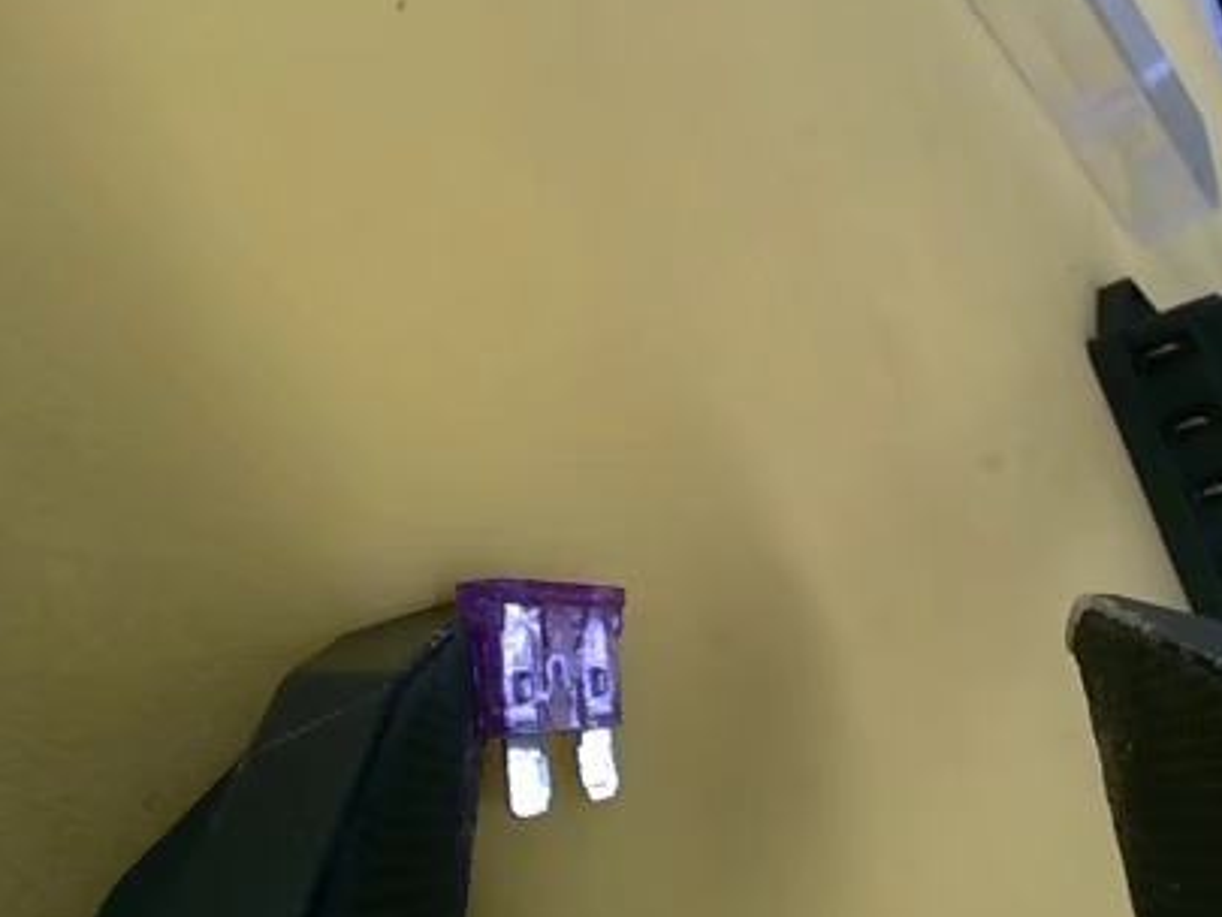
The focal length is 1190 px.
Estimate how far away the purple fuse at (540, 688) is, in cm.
9.7
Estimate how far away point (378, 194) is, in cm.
10.4
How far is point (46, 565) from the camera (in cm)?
7.5
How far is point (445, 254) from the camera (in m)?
0.11
